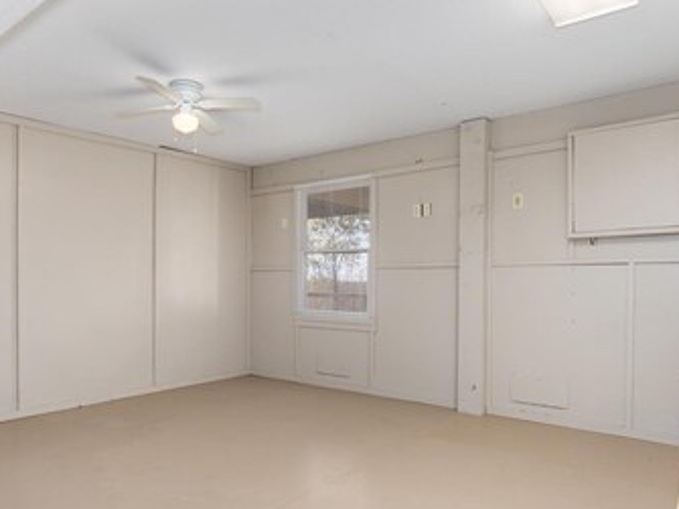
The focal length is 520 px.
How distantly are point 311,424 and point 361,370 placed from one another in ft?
4.17

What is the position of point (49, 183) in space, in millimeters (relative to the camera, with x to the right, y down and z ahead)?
(-2476, -593, 4361)

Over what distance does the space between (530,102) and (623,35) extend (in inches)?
43.4

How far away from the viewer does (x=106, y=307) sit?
471 cm

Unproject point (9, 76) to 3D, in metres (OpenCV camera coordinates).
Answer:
(-2.13, -1.14, 3.31)

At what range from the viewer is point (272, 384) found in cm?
553

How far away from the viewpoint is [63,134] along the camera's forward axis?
445cm

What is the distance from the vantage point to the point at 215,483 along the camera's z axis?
2822 mm

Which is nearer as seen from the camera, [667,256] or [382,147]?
[667,256]

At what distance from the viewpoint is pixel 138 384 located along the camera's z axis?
4944mm

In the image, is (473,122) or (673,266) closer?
(673,266)

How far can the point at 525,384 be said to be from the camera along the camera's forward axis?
165 inches

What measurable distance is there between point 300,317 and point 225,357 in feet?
3.32

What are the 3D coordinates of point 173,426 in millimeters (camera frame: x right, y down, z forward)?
(-1293, 1342, 3913)

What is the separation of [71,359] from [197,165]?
2353 mm

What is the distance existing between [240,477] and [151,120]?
9.78 ft

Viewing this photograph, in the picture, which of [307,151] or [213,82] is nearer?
[213,82]

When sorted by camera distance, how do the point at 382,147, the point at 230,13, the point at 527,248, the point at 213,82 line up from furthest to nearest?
the point at 382,147 > the point at 527,248 > the point at 213,82 > the point at 230,13

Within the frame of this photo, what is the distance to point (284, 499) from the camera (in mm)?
2629

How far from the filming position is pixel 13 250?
4.12 m

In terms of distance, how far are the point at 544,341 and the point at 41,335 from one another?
13.5 feet

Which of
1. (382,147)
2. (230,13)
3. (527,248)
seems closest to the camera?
(230,13)

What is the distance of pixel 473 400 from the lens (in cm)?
438
